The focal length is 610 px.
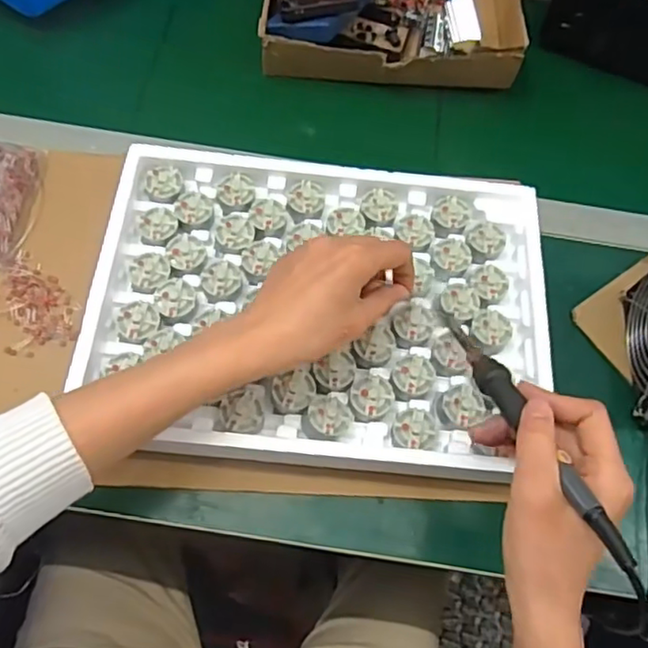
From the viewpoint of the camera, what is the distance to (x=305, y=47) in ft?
1.951

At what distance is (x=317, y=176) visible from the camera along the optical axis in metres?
0.517

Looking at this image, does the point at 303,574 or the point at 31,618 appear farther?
the point at 303,574

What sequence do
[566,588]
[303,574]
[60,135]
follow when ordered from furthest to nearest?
[303,574]
[60,135]
[566,588]

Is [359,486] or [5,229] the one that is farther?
[5,229]

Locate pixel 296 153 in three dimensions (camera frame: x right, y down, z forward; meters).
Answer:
(-0.032, -0.199, 0.708)

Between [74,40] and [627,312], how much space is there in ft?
2.066

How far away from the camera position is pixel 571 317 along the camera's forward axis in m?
0.527

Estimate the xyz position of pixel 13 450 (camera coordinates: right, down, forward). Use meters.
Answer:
(-0.168, 0.068, 0.328)

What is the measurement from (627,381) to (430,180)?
0.233 m

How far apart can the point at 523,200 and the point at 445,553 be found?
0.293m

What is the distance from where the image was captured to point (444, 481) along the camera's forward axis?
1.451 ft

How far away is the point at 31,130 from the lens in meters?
0.557

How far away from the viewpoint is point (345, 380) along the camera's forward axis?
0.446 meters

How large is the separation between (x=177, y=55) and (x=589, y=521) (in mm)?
618

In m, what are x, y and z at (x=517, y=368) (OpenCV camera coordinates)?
(0.150, 0.034, 0.473)

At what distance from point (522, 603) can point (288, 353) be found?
198 millimetres

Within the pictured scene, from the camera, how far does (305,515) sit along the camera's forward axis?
447mm

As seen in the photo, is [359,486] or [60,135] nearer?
[359,486]

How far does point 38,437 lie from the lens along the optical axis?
334mm

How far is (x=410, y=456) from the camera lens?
428 mm

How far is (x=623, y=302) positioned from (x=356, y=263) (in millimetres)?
277

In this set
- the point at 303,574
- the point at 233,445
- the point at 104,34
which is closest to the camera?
the point at 233,445
